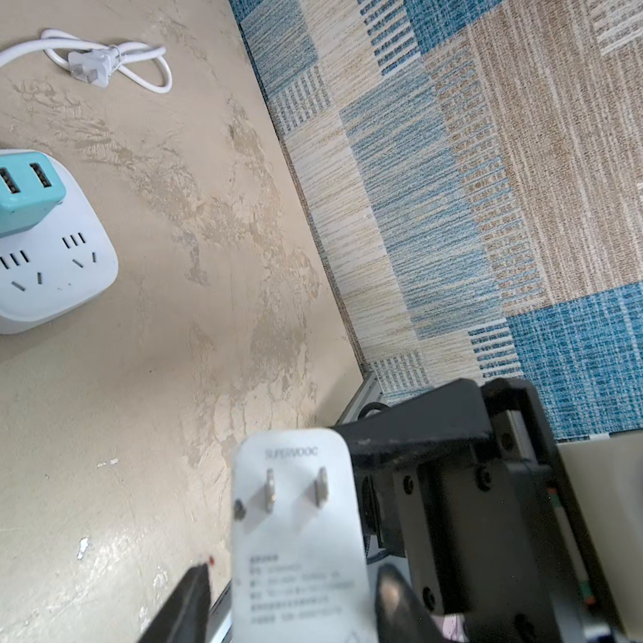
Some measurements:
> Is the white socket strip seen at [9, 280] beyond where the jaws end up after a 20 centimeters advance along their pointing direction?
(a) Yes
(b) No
b
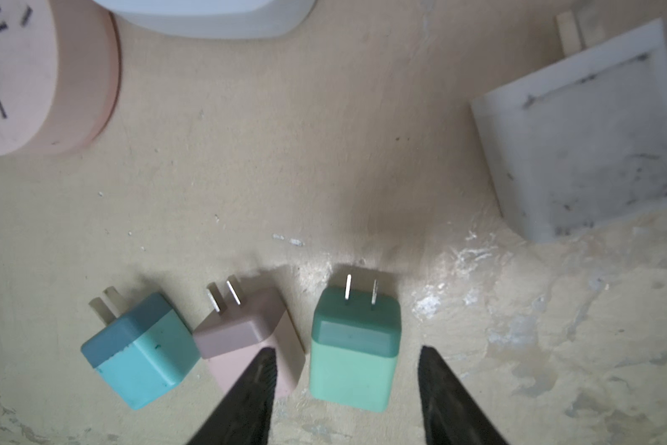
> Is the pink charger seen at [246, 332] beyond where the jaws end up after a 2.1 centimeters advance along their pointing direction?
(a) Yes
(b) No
a
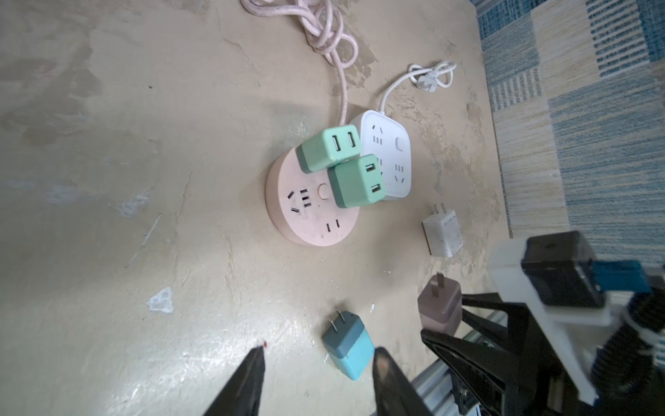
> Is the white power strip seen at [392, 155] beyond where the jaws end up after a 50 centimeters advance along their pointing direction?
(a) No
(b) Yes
a
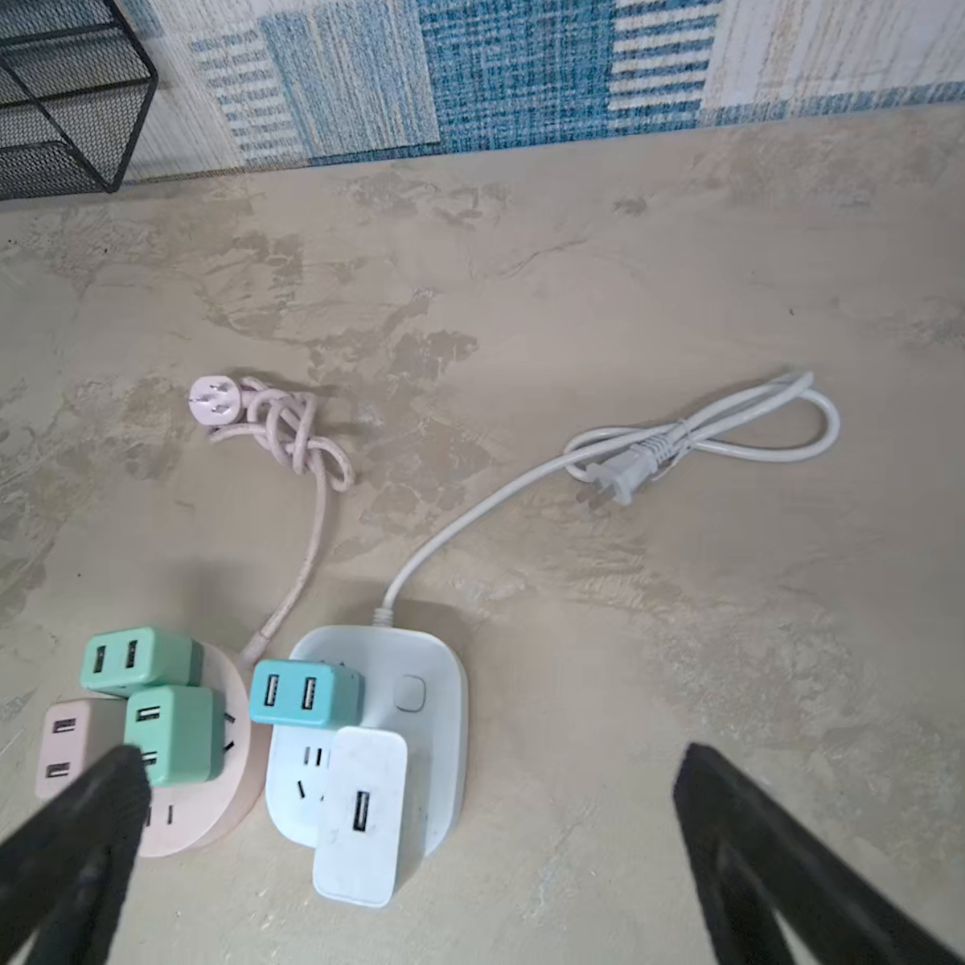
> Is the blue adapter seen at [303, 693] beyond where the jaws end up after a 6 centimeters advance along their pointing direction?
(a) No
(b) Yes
b
